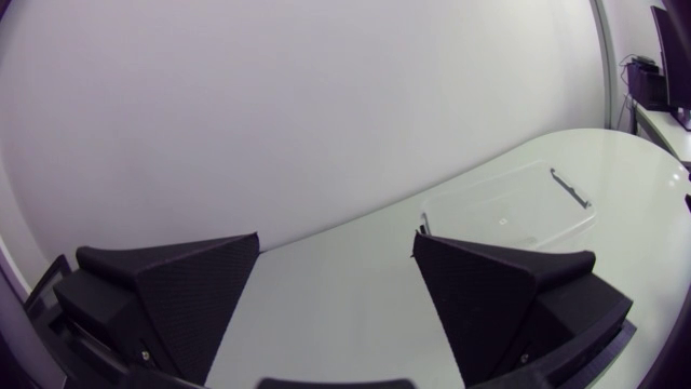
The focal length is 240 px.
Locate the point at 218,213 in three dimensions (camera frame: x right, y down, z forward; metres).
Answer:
(-0.368, 0.117, 0.705)

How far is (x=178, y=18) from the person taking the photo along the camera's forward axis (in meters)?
0.452

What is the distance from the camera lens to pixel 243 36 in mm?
507

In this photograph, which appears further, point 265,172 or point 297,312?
point 265,172

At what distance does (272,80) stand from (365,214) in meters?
0.479

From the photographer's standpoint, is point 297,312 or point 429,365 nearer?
point 429,365

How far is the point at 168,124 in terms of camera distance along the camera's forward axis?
0.571 meters

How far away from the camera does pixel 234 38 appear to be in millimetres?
506

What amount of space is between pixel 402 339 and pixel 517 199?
46.4 centimetres

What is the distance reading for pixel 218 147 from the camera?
61.9 centimetres

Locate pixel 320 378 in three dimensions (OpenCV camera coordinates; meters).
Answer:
(-0.028, 0.376, 0.340)

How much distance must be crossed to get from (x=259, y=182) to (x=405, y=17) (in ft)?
1.982

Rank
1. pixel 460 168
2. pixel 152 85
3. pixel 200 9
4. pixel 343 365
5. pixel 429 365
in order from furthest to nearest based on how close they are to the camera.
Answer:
pixel 460 168, pixel 152 85, pixel 200 9, pixel 343 365, pixel 429 365

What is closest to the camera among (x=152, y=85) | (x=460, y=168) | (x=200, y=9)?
(x=200, y=9)

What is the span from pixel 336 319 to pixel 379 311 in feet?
0.310

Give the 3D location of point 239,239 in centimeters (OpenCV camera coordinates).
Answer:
(-3.7, 2.4, 8.6)

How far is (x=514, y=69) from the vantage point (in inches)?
23.46

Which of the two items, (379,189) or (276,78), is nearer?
(276,78)

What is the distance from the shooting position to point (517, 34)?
21.36 inches

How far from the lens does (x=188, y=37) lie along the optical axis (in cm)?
48.2

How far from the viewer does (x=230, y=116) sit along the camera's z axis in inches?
23.18

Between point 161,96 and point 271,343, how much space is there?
0.697 meters

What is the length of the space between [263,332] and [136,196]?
2.053 feet
